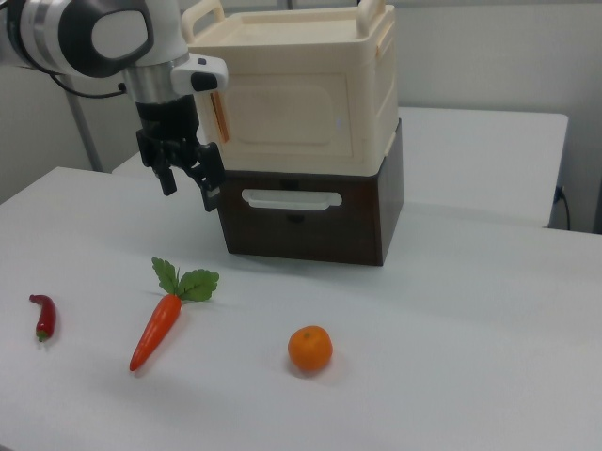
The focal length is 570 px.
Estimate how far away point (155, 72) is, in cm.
69.5
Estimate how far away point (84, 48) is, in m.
0.60
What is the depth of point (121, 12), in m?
0.61
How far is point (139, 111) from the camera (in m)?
0.74
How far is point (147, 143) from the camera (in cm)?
82.1
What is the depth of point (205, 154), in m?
0.75
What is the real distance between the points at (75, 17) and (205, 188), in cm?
27.5
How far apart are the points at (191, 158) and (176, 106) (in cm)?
7.6
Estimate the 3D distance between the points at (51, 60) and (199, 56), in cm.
19.2
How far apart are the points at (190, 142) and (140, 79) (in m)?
0.11
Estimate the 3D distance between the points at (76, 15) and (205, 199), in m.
0.29
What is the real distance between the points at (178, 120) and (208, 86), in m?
0.06
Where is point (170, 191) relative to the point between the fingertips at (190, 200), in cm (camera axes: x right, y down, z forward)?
-3.4, -1.5, 2.2
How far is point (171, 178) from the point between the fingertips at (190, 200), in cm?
4.9
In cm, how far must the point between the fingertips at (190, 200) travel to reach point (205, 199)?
5.5
